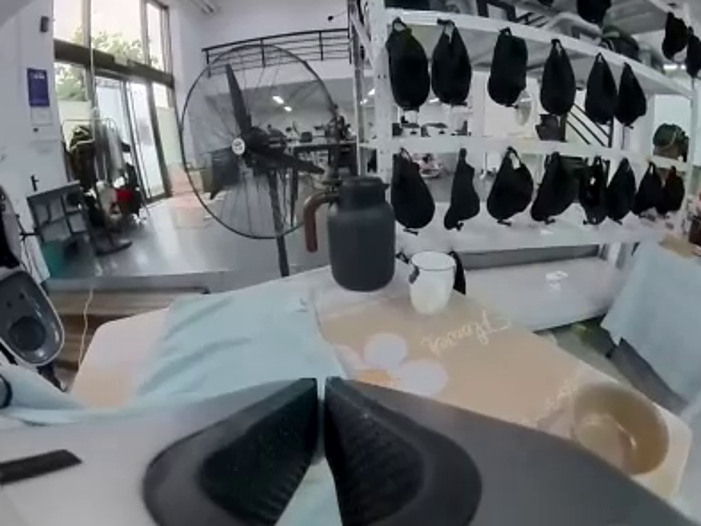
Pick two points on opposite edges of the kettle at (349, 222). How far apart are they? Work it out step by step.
True size ≈ 20.7 cm
Endpoints: (349, 177), (349, 289)
Apparent size = 289 - 177 = 112 px
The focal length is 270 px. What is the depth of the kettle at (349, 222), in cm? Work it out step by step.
Depth = focal length * true size / apparent size = 270 * 20.7 / 112 = 49.9 cm
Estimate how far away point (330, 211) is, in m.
0.481
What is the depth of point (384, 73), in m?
0.741
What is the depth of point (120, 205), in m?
3.078
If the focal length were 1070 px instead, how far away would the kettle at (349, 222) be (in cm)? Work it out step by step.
Depth = focal length * true size / apparent size = 1070 * 20.7 / 112 = 197.8 cm
